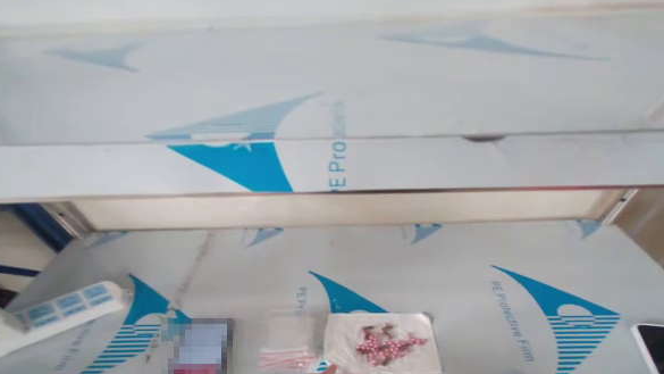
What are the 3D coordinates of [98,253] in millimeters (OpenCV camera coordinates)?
(-495, 183, 761)

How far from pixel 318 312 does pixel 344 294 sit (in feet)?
0.219

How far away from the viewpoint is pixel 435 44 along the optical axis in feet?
1.429

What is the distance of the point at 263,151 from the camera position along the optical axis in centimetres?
17.4

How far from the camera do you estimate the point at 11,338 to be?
49.9cm

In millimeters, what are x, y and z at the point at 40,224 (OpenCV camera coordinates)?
(-619, 106, 794)

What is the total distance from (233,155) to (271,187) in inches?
0.99

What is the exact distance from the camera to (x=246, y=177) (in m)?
0.184

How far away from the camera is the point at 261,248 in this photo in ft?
2.465

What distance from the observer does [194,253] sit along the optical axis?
74.6cm

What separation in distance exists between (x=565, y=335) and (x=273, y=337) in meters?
0.455

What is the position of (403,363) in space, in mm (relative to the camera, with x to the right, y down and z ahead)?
(105, 333, 454)

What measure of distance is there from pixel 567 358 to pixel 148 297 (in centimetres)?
70.1

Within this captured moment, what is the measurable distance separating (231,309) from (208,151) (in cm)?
51.4

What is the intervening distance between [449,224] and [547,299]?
0.300 metres

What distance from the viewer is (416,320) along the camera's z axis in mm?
535

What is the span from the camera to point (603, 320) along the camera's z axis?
50.8cm

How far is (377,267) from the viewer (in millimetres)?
674
